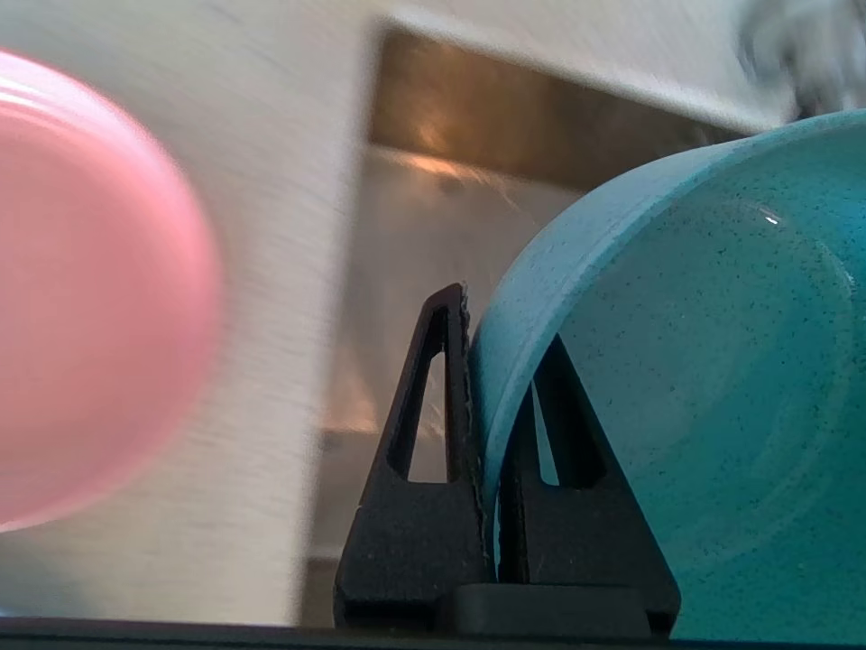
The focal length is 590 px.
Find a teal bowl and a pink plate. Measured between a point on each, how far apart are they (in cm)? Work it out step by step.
Teal bowl: pixel (742, 387), depth ~ 15.9 cm
Pink plate: pixel (4, 288), depth ~ 26.8 cm
Difference in the image plane ~ 28.1 cm
Depth difference = 26.8 - 15.9 = 10.9 cm
Straight-line distance = sqrt(difference in the image plane**2 + depth difference**2) = sqrt(28.1**2 + 10.9**2) = 30.1 cm
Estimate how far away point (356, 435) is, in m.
0.348
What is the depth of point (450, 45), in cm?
34.7
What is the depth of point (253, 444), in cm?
30.7
